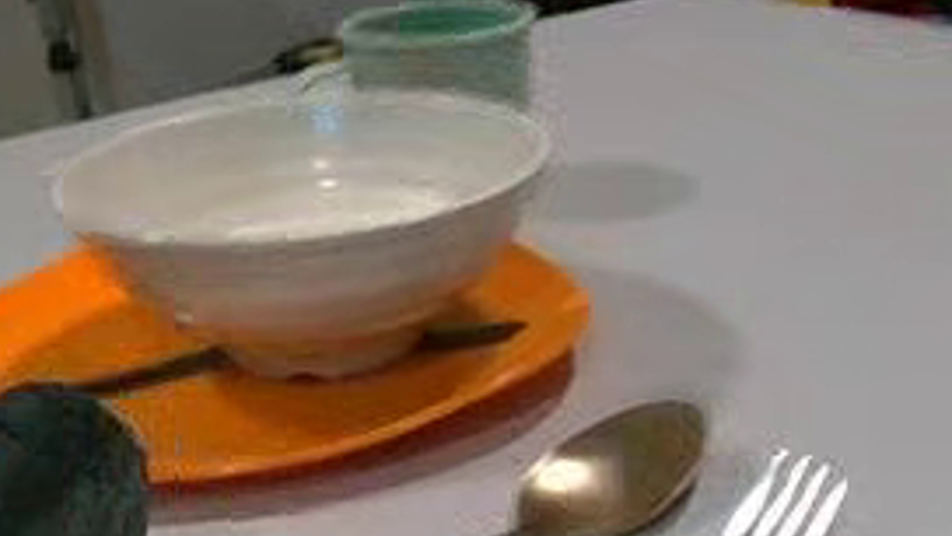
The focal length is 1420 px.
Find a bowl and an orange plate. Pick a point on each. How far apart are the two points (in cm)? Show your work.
Bowl: pixel (337, 236), depth ~ 39.7 cm
Orange plate: pixel (64, 324), depth ~ 50.9 cm
Gap across the image ~ 11.4 cm
Depth gap = 50.9 - 39.7 = 11.2 cm
Straight-line distance = sqrt(gap across the image**2 + depth gap**2) = sqrt(11.4**2 + 11.2**2) = 16.0 cm
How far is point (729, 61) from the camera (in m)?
0.86
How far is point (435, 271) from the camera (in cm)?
42.4
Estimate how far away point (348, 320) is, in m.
0.42
